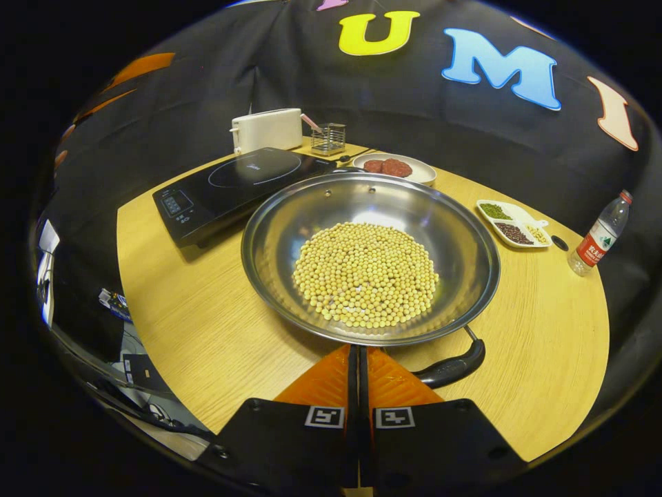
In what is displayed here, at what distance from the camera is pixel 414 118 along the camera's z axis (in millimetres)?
560

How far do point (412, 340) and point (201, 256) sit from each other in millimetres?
290

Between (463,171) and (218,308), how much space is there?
71.8cm

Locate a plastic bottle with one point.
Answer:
(599,235)

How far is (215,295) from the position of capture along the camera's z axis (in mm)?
231

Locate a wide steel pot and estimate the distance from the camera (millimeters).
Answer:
[372, 207], 304 millimeters

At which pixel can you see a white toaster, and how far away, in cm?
[266, 129], 54.3 cm

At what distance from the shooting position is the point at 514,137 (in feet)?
1.247

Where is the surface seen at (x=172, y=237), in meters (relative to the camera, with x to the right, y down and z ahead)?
(-0.217, -0.018, 0.246)

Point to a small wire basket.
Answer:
(329, 138)

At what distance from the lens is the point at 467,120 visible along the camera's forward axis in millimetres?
452

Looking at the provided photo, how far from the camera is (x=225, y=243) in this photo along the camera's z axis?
0.301 m

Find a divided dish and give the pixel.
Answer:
(514,221)

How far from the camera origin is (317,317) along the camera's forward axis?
0.201 meters

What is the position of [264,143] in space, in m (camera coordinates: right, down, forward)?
(-0.205, -0.348, 0.568)

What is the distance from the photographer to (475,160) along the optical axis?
51.2 cm

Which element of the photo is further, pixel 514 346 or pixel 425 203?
pixel 425 203

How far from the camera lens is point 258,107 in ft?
2.674

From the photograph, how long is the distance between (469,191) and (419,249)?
0.365 meters

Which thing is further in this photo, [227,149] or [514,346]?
[227,149]

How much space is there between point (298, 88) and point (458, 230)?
2.992 ft

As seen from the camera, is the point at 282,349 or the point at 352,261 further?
the point at 352,261

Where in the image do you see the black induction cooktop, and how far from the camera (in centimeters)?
[241, 187], 33.8 centimeters
